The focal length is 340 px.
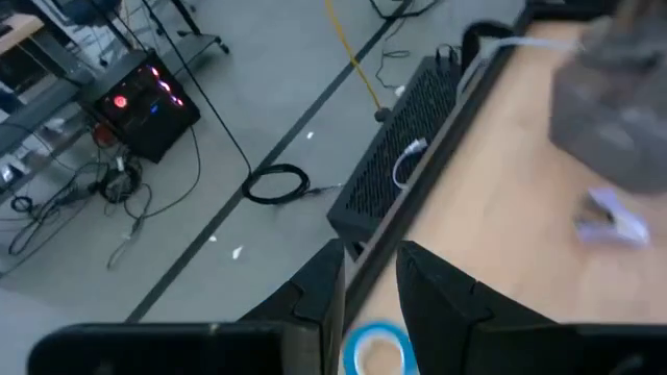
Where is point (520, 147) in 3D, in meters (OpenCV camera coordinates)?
(0.213, -0.051, 0.387)

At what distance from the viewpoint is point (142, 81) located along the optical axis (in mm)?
2039

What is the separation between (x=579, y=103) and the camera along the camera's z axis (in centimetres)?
31.7

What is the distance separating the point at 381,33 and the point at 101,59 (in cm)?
194.0

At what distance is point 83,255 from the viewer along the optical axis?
1.815 m

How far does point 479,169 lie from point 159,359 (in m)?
0.399

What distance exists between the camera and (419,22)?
2.153 meters

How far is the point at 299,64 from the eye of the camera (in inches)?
91.58

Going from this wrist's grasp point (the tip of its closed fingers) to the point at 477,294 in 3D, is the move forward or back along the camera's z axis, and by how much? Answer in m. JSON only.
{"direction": "back", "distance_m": 0.041}

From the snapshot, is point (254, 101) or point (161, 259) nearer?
point (161, 259)

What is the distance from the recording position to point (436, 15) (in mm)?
2140

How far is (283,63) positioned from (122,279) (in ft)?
5.548

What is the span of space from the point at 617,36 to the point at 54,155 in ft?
8.792

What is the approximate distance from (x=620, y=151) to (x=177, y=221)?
182.1 cm

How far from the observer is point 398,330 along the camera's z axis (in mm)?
288

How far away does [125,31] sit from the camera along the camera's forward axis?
2.716 metres

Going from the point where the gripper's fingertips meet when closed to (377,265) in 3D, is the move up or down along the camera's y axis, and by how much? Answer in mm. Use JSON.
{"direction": "down", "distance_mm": 55}

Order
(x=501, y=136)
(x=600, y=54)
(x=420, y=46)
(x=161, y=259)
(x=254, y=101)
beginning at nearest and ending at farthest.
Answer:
1. (x=600, y=54)
2. (x=501, y=136)
3. (x=161, y=259)
4. (x=420, y=46)
5. (x=254, y=101)

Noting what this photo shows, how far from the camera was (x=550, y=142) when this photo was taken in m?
0.380

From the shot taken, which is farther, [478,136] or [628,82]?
[478,136]

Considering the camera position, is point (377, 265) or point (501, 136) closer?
point (377, 265)

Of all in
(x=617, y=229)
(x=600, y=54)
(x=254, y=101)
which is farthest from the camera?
(x=254, y=101)

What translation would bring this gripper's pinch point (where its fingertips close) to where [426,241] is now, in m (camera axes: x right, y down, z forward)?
(0.085, 0.033, 0.244)

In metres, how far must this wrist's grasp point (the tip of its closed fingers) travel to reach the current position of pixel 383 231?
0.248

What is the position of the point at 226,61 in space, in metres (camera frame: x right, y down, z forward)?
(-0.877, -1.035, 2.690)

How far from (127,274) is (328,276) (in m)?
1.896

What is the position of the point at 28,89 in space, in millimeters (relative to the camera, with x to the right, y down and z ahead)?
(-1760, -585, 1912)
